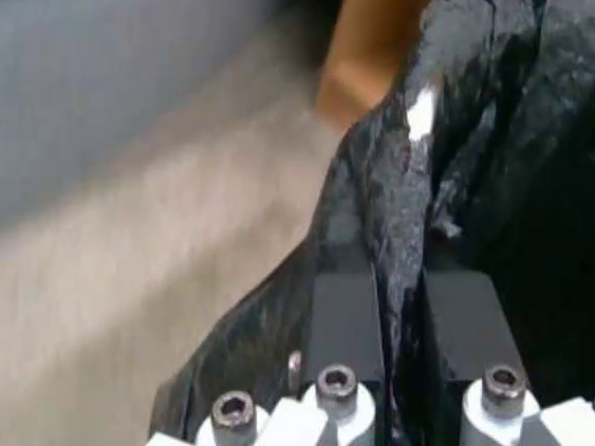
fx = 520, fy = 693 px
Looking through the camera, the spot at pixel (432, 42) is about 6 inches away.
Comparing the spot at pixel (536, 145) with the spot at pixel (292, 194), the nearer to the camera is the spot at pixel (536, 145).
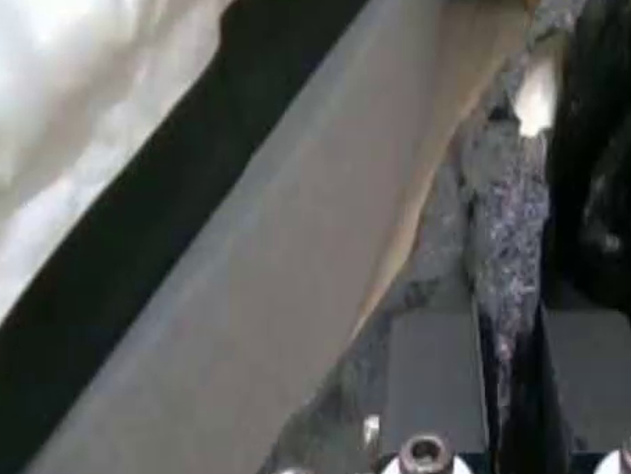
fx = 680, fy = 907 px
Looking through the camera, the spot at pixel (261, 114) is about 26 inches away.
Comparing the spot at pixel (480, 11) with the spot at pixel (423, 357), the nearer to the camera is the spot at pixel (423, 357).
